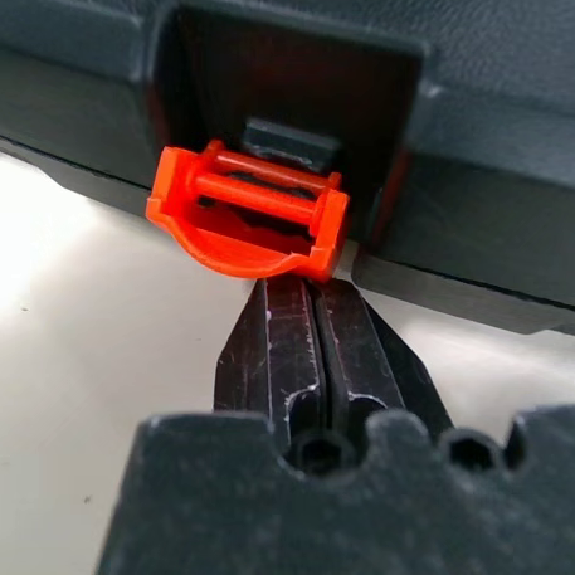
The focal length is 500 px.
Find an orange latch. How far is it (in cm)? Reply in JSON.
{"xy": [256, 219], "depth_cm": 7.5}
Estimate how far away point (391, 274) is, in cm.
8.0
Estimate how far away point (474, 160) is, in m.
0.054
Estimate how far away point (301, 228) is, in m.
0.074
